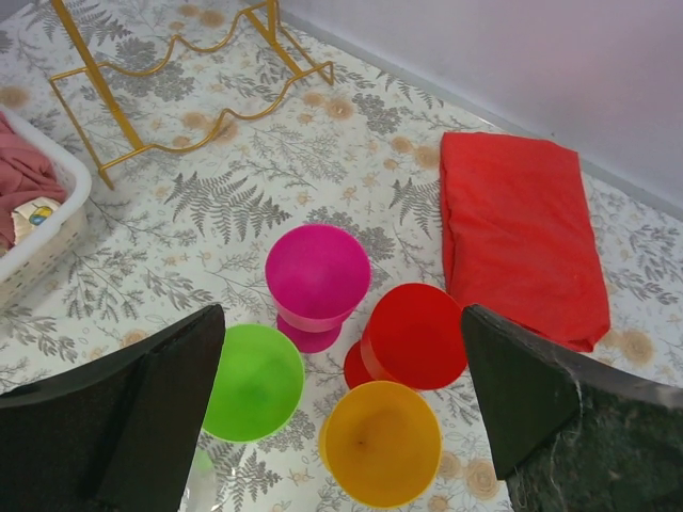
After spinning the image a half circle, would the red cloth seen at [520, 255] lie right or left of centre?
left
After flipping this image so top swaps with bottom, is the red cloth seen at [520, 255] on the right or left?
right
